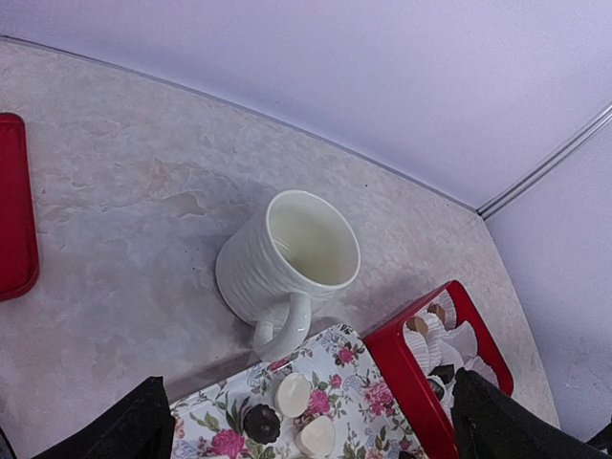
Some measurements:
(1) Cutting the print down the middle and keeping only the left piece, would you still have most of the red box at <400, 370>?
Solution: no
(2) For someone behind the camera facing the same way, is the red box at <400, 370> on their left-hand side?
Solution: no
